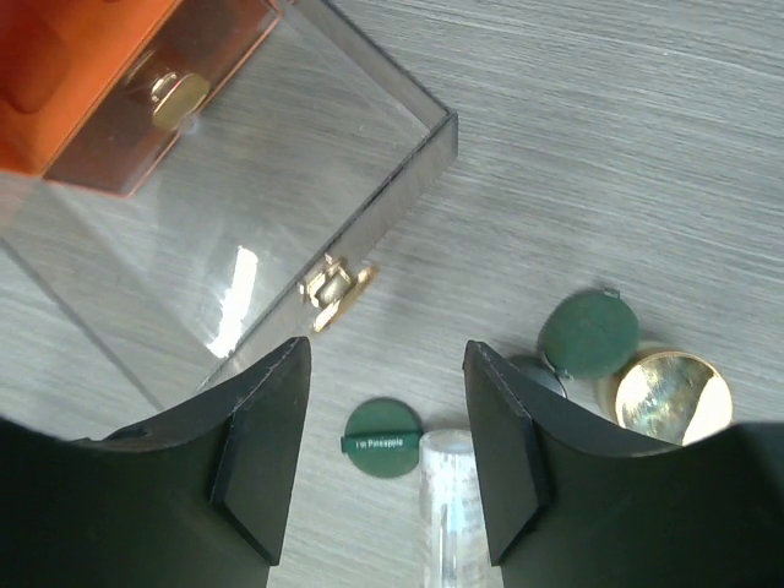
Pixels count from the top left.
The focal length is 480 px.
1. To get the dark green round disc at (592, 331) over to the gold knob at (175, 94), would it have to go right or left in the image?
left
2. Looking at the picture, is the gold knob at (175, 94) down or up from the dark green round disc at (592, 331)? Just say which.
up
